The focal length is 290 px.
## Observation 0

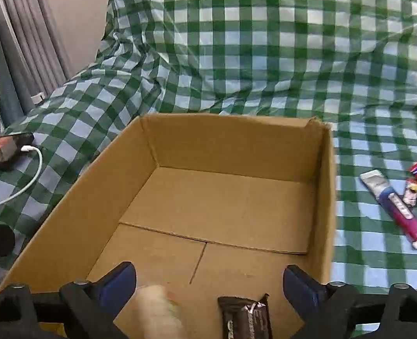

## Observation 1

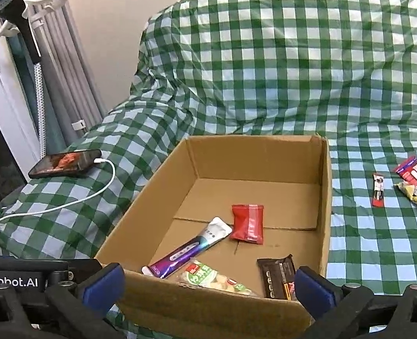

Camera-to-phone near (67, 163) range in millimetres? Relative to the camera, the phone near (67, 163) sits at a depth of 517 mm.
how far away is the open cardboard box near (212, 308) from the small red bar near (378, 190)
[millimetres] The small red bar near (378, 190) and the open cardboard box near (212, 308) are 419 mm apart.
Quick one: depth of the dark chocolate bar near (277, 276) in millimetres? The dark chocolate bar near (277, 276) appears at a camera distance of 360 mm.
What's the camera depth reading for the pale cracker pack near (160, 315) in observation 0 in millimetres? The distance from the camera to the pale cracker pack near (160, 315) in observation 0 is 253 mm.
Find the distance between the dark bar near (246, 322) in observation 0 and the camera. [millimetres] From the lens, the dark bar near (246, 322) in observation 0 is about 243 mm away.
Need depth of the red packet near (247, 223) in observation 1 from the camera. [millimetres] The distance between the lens and the red packet near (247, 223) in observation 1 is 467 mm.
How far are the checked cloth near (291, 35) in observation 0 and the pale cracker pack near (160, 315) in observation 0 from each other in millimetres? Measured in 3D, the distance from the checked cloth near (291, 35) in observation 0 to the pale cracker pack near (160, 315) in observation 0 is 570 mm.
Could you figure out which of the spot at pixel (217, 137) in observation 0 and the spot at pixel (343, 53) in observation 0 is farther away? Of the pair the spot at pixel (217, 137) in observation 0 and the spot at pixel (343, 53) in observation 0, the one farther out is the spot at pixel (343, 53) in observation 0.
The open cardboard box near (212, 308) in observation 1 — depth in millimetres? Measured from the camera, the open cardboard box near (212, 308) in observation 1 is 285 mm away.
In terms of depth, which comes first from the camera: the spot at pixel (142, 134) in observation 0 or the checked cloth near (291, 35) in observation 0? Of the spot at pixel (142, 134) in observation 0 and the checked cloth near (291, 35) in observation 0, the lower depth value goes to the spot at pixel (142, 134) in observation 0.
